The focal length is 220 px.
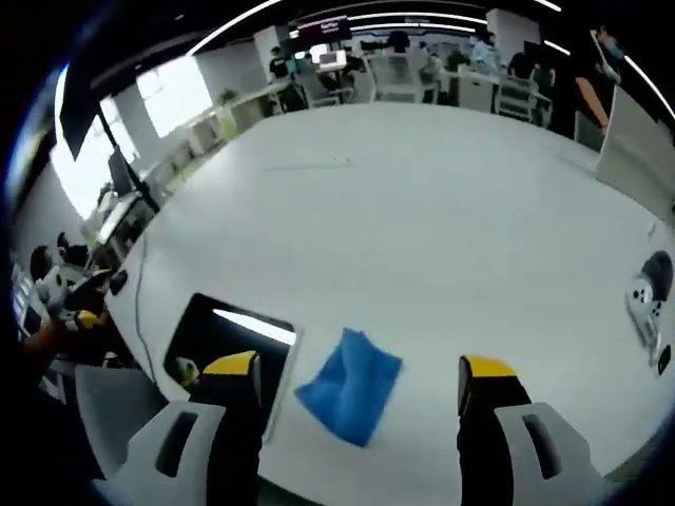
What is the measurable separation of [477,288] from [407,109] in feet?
2.655

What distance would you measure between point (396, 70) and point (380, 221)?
1.882 m

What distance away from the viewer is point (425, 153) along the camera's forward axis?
0.478 metres

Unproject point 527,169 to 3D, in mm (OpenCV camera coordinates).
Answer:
(461, -230, 402)

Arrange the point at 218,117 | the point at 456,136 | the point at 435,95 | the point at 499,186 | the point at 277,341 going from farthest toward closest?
1. the point at 218,117
2. the point at 435,95
3. the point at 456,136
4. the point at 499,186
5. the point at 277,341

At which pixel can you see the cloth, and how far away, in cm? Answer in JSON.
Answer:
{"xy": [351, 385], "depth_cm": 19.6}

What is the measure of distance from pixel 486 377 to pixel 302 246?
0.316 meters

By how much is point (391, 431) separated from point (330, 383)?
8.6 centimetres

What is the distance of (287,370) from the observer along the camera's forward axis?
23.2 cm

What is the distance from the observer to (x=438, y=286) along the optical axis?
0.887 feet

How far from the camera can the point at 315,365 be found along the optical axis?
0.769 ft

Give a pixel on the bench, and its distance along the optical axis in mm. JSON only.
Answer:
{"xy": [422, 210], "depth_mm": 358}

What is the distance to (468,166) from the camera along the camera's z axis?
42.6 centimetres

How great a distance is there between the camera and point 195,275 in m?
0.357

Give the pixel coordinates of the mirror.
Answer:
(222,337)

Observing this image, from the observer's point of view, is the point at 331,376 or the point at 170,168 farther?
the point at 170,168

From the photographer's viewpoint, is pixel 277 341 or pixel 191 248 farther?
pixel 191 248

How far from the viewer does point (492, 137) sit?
52.0 cm

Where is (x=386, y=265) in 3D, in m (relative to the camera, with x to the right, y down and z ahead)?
(0.052, 0.010, 0.304)

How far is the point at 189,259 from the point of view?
0.391 m
